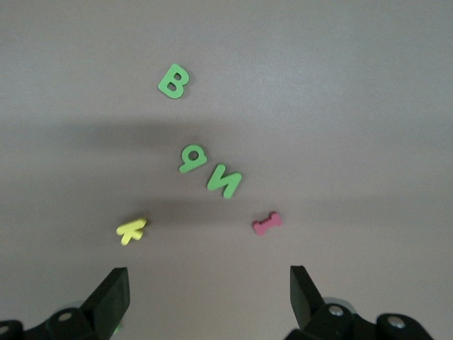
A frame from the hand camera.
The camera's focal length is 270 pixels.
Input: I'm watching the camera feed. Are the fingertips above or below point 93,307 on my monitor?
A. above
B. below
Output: A.
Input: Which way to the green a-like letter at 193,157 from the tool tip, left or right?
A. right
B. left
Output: B.
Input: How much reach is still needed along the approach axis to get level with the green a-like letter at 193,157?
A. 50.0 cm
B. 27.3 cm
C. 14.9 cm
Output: C.
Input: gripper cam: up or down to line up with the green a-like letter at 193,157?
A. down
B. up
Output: B.
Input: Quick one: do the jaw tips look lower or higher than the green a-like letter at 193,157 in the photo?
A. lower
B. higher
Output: A.
